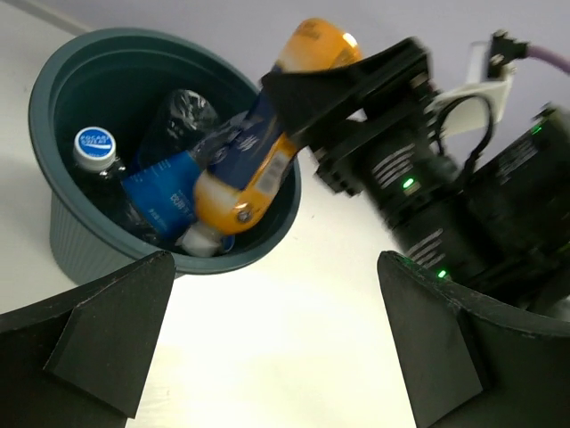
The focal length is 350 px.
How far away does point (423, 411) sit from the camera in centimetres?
10.2

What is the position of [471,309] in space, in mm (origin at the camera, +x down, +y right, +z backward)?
(21, 43, -81)

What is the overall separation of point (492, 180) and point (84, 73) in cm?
30.7

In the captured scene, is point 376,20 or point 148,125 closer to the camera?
point 148,125

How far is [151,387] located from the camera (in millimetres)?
421

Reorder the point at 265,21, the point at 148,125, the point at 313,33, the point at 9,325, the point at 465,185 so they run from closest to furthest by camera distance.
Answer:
the point at 9,325, the point at 465,185, the point at 313,33, the point at 148,125, the point at 265,21

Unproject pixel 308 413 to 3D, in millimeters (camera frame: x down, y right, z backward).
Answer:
(301, 33, -537)

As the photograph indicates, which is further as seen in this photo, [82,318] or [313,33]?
[313,33]

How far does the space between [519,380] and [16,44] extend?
2.177 ft

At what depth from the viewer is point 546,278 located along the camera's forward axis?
0.641 ft

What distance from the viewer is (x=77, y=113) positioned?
11.59 inches

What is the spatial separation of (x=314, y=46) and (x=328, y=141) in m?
0.076

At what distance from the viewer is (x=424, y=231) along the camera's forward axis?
0.700 ft

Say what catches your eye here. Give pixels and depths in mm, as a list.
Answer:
- orange bottle [250, 183]: 288 mm
- blue-printed cap [96, 147]: 257 mm

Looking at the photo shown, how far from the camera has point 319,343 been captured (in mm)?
603

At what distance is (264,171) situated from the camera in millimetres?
286

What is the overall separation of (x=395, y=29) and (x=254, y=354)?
0.579 m

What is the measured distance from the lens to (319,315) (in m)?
0.629
